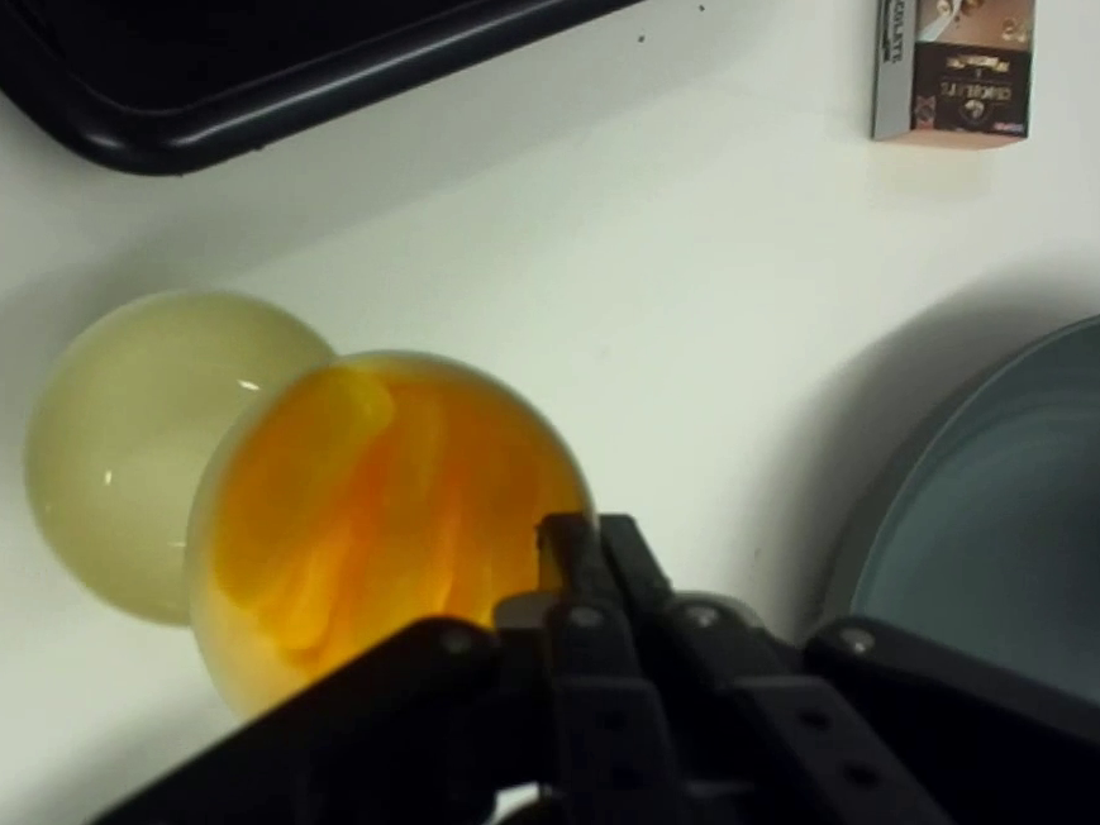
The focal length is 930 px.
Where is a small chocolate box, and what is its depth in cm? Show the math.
Location: (974, 76)
Edges: (874, 68), (1032, 76)
Size in the image = sqrt((1032 - 874)^2 + (76 - 68)^2) = 158 px
Physical size ≈ 5.3 cm
Distance = focal length * physical size / size in the image = 930 * 5.3 / 158 = 31.2 cm
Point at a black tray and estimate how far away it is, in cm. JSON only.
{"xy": [309, 82], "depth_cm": 22.4}
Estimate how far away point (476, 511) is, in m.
0.17
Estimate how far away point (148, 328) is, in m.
0.24
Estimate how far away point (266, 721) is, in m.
0.10
